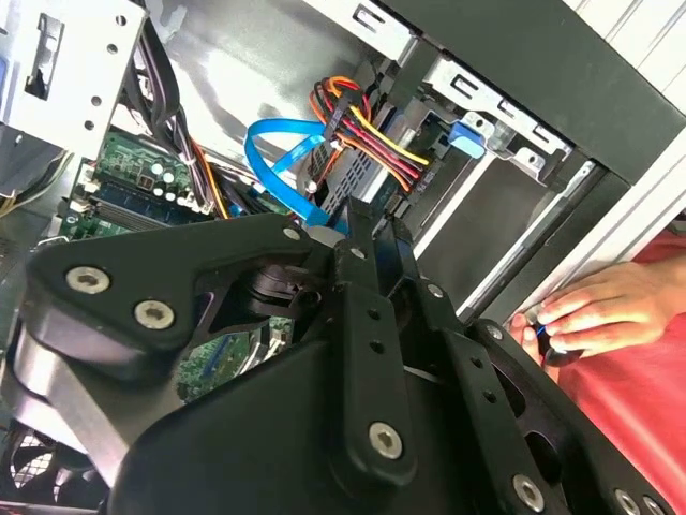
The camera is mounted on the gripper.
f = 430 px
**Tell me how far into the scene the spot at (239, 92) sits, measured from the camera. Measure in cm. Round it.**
32cm

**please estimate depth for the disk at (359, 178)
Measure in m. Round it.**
0.23m

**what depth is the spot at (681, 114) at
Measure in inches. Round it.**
7in

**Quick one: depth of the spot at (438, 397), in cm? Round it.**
9cm

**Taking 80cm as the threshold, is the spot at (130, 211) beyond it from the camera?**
Nope

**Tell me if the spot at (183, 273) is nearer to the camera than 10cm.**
Yep

